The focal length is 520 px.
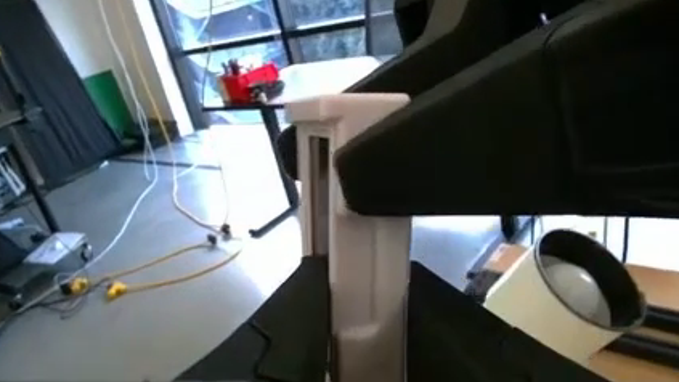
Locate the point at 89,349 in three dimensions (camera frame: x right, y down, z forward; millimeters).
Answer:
(-1155, 728, 2319)

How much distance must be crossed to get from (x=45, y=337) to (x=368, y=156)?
289.7cm

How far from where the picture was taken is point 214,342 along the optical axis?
218.6 cm

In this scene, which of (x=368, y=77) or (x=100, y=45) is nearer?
(x=368, y=77)

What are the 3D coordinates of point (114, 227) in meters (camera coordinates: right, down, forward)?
(-1.588, 0.255, 3.574)

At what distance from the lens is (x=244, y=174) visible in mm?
4005

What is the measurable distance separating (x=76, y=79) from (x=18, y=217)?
5.498ft

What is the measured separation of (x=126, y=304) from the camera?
8.601 feet

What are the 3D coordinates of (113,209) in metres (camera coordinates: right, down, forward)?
(-1.755, 0.143, 3.921)

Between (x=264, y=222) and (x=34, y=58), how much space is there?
2.69 meters

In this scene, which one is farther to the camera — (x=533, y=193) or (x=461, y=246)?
(x=461, y=246)

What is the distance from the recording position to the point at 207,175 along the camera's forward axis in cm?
414.9

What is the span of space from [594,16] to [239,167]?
4.15m

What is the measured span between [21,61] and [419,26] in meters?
4.84

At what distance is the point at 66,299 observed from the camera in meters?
2.78

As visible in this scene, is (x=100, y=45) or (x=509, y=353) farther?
(x=100, y=45)

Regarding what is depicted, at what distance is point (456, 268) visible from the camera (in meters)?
2.29

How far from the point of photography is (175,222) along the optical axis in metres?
3.44

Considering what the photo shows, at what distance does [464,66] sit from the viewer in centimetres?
13.6

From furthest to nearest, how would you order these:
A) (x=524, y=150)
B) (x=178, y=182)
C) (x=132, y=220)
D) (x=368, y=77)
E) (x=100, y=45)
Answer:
(x=100, y=45), (x=178, y=182), (x=132, y=220), (x=368, y=77), (x=524, y=150)

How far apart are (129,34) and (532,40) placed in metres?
5.26

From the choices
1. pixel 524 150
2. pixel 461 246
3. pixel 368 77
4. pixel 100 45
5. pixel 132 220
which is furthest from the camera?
pixel 100 45

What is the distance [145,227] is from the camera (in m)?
3.47
